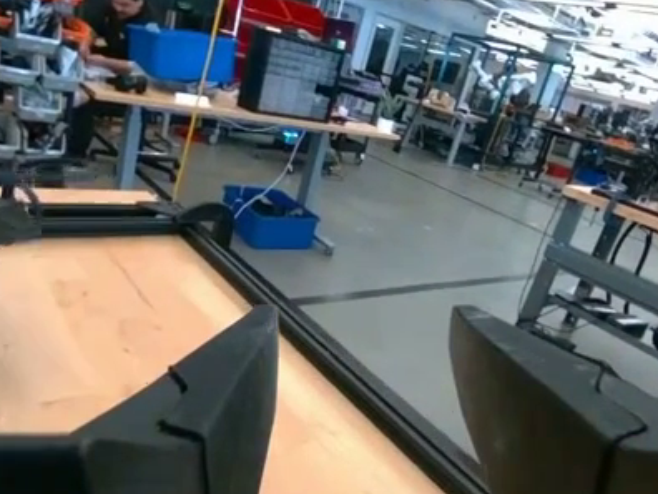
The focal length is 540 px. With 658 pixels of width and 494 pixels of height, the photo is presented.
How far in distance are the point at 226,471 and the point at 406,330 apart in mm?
2531

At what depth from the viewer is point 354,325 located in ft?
8.04

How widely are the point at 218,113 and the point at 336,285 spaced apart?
105.2 centimetres

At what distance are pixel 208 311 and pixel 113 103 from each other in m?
2.01

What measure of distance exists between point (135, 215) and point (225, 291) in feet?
0.70

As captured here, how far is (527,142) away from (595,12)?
4.259ft

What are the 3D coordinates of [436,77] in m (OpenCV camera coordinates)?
(1.074, -1.708, 5.400)

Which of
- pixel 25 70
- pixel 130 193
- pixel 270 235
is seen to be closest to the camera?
pixel 130 193

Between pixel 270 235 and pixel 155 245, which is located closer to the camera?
pixel 155 245

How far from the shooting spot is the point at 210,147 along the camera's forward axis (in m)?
4.46

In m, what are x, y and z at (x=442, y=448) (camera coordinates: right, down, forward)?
(0.096, 0.170, 0.462)

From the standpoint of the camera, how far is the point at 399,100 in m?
5.38

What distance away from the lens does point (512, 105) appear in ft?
17.38

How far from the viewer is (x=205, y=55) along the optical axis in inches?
94.10

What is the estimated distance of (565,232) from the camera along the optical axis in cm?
262.6

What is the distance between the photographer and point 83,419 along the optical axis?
0.41 metres

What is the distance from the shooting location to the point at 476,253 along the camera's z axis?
12.885ft

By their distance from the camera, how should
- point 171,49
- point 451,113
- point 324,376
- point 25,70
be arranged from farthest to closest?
point 451,113 → point 171,49 → point 25,70 → point 324,376

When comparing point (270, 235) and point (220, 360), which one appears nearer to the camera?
point (220, 360)

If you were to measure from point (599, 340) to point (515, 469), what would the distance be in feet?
10.50

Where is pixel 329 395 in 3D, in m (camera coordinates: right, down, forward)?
(0.000, 0.142, 0.519)

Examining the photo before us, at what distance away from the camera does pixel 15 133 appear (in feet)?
6.47

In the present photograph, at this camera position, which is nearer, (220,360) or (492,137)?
(220,360)
